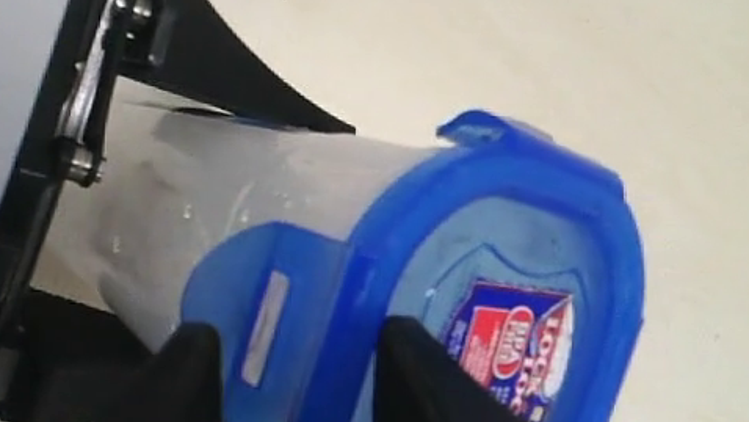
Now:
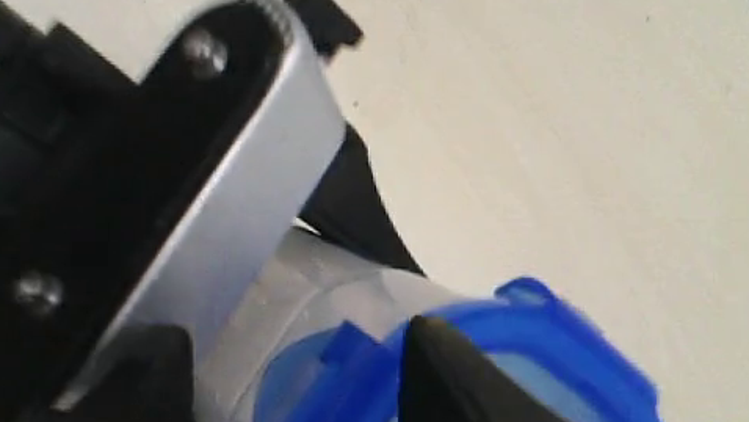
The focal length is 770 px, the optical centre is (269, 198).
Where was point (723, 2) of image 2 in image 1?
out of view
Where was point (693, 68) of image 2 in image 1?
out of view
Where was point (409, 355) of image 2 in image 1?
on the gripper
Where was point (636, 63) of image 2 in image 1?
out of view
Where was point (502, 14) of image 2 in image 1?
out of view
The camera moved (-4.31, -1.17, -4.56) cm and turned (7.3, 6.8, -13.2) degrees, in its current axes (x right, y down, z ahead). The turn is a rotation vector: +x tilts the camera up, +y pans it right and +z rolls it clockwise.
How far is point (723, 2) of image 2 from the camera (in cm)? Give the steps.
Same point in image 1: out of view, so can't triangulate
Depth ≈ 40.1 cm
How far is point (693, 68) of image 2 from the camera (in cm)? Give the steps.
Same point in image 1: out of view, so can't triangulate
Depth ≈ 39.1 cm
